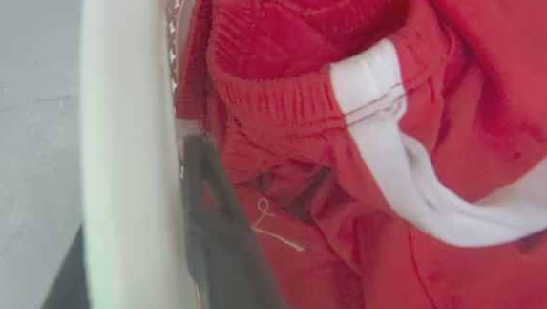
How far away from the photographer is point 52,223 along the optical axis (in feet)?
0.705

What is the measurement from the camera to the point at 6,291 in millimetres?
211

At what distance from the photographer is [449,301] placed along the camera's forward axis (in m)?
0.181

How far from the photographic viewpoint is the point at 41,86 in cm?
21.3

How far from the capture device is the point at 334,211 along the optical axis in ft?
0.643

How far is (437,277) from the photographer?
0.595 feet

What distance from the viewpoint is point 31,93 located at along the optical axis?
212 mm

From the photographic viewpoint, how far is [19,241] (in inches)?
8.35

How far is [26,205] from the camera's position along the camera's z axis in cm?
21.2
